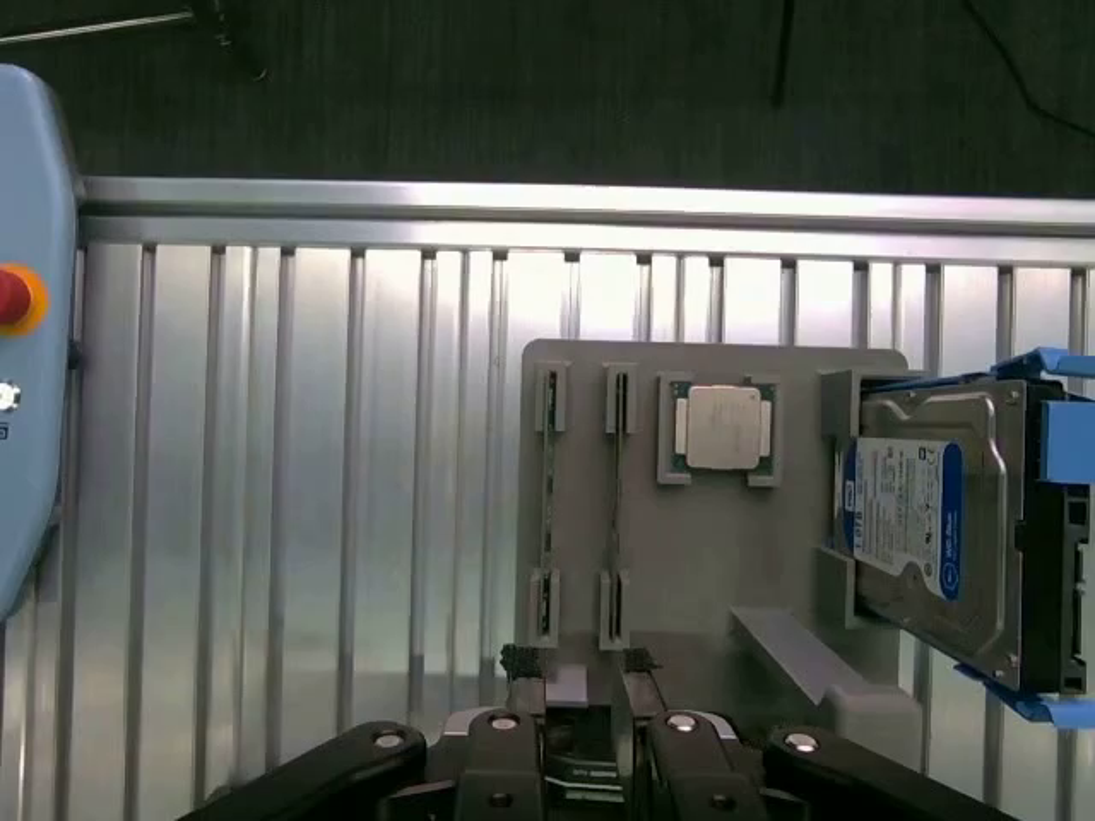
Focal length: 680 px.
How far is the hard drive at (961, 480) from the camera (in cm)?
24.8
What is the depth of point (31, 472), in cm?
34.6
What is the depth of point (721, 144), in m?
1.229
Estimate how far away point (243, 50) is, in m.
1.199
